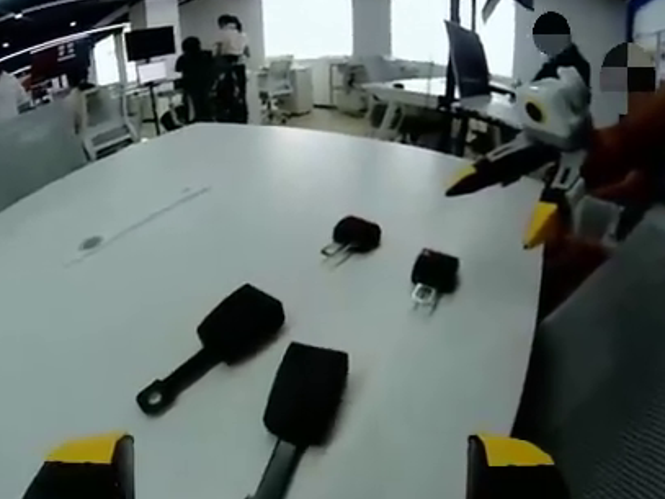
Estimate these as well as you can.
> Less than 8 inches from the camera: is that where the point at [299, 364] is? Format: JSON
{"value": false}
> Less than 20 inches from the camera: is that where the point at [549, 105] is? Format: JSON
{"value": true}
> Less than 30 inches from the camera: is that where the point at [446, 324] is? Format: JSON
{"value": true}
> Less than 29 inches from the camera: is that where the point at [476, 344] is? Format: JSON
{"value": true}
